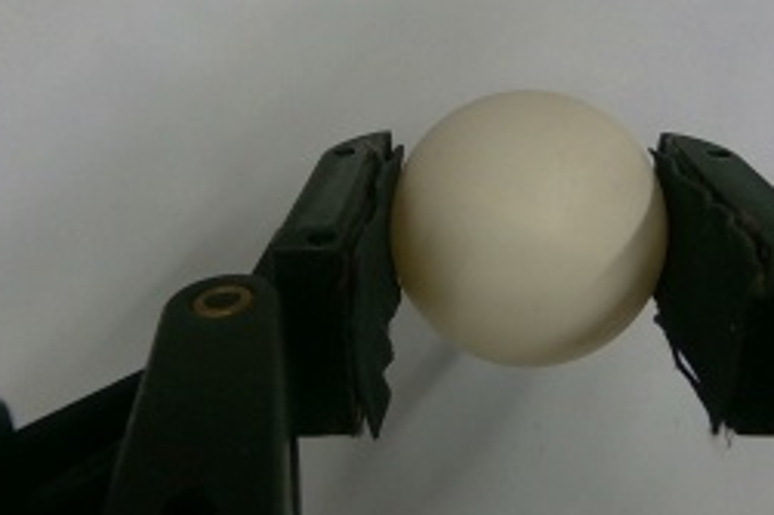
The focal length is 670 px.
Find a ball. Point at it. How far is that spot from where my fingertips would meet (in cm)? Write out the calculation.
Where the fingertips would meet: at (519, 211), depth ≈ 11.4 cm
Ball: at (528, 220), depth ≈ 8.0 cm
Forward = object depth - fingertip depth = 8.0 - 11.4 = -3.4 cm
Right of the fingertips ≈ -0.2 cm
Down from the fingertips ≈ -0.1 cm
Straight-line distance = sqrt(forward^2 + right^2 + down^2) = sqrt((-3.4)^2 + (-0.2)^2 + (-0.1)^2) = 3.4 cm
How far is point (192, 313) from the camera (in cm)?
7.0
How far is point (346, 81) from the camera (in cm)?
16.6
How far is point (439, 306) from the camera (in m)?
0.090
